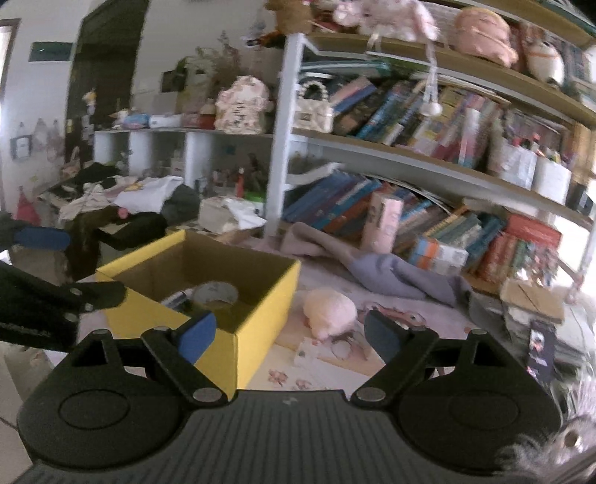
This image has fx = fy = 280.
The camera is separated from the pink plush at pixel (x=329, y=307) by 44.0 centimetres.
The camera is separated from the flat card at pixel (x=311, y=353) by 40.6 centimetres.
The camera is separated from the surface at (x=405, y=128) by 66.9 centimetres.
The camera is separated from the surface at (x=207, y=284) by 49.4 centimetres.
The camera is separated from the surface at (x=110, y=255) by 74.7 centimetres.
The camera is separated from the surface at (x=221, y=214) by 67.6 centimetres.
